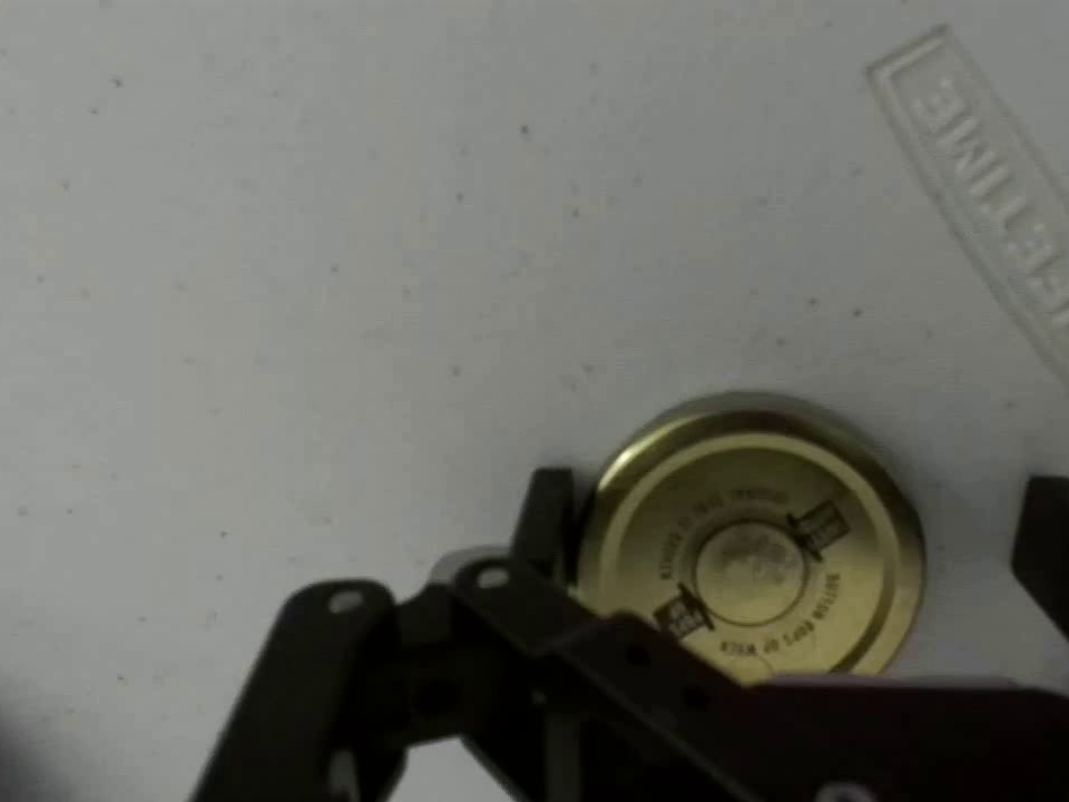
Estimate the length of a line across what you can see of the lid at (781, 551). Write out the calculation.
Physical span: about 6.6 cm
Edges: (596, 502), (924, 589)
Apparent span = sqrt((924 - 596)^2 + (589 - 502)^2) = 339 px
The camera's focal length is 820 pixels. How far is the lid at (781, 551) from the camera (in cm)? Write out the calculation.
Depth = focal length * physical span / apparent span = 820 * 6.6 / 339 = 16.0 cm
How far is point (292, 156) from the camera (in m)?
0.141
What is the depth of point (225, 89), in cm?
13.9
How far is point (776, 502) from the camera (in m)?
0.155
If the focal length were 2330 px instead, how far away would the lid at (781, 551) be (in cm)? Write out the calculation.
Depth = focal length * physical span / apparent span = 2330 * 6.6 / 339 = 45.4 cm
